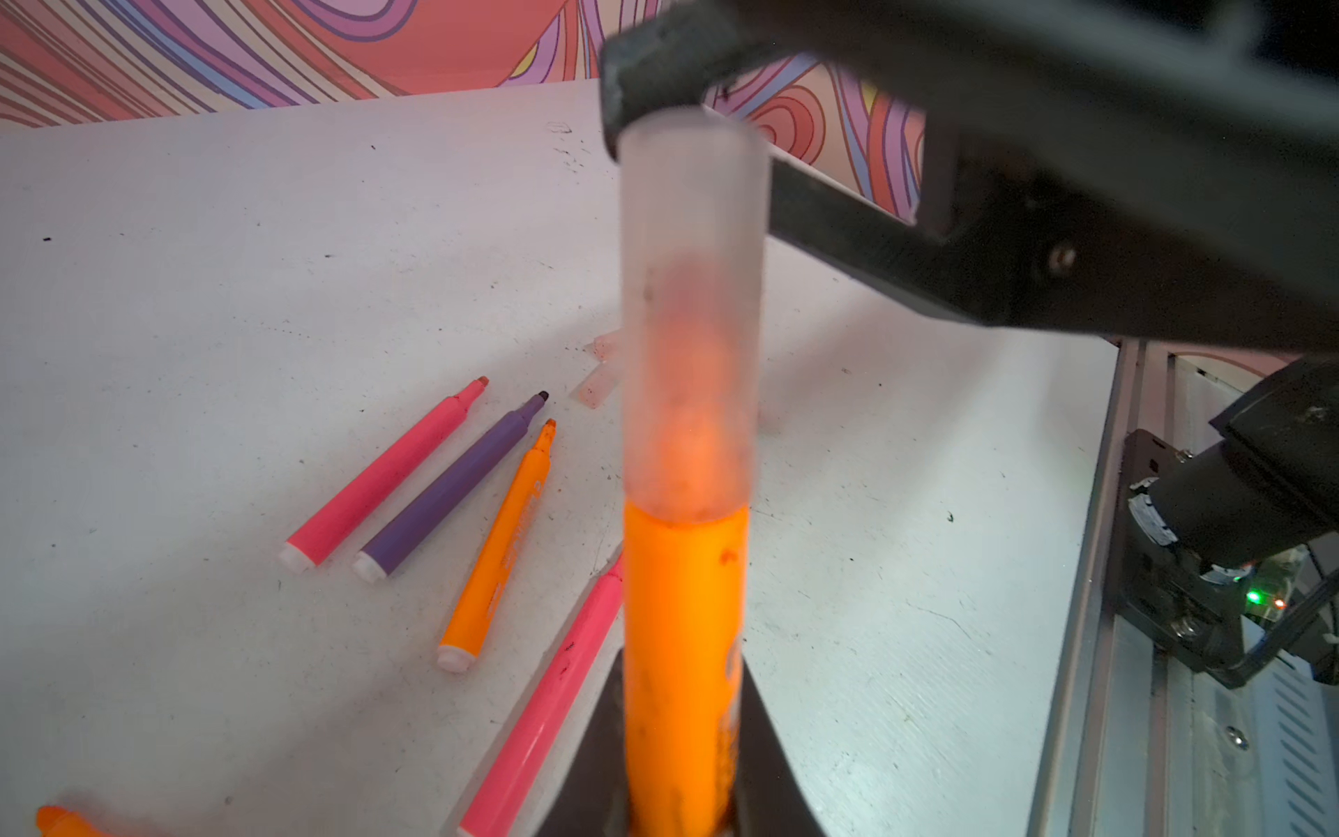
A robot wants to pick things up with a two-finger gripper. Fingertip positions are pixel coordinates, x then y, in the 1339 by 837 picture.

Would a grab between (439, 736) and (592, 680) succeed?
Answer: No

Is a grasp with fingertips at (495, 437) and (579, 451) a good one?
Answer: No

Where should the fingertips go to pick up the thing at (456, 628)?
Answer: [[475, 520], [548, 538]]

